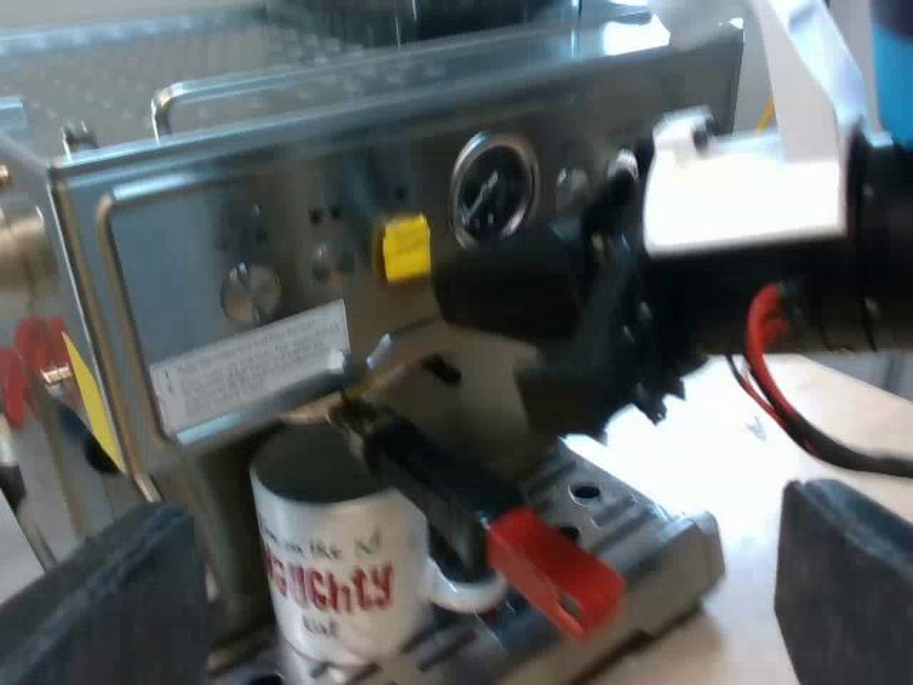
Operator: Please estimate the real-world length of the label plate at <250, 368>, taking its longest visible dimension. (in cm)
Robot: 6.9 centimetres
Operator: What distance is the white mug at <341, 571> from the camera at, in cm?
Robot: 39.3 centimetres
Operator: How far is the pale tabletop at <742, 473> away from the espresso machine at <214, 201>, in cm?
Robot: 48.9 centimetres
Operator: i need the depth for the label plate at <250, 368>
(in cm)
Robot: 28.5 centimetres
